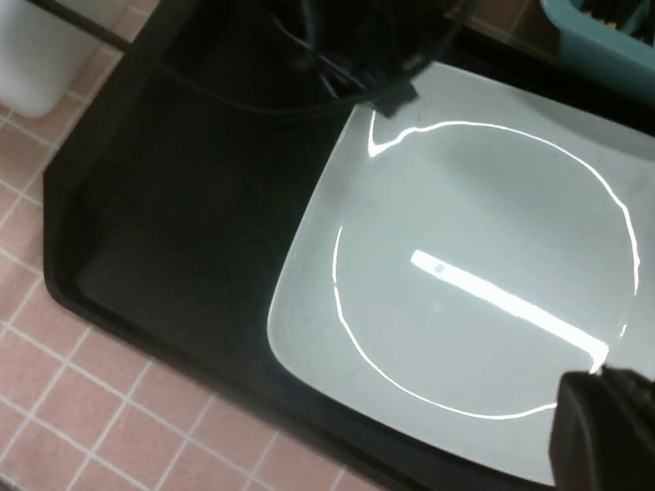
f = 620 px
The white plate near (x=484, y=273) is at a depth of 41.4 centimeters.
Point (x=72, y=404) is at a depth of 42.0 centimeters.
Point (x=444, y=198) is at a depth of 42.9 centimeters.
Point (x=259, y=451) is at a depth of 40.2 centimeters.
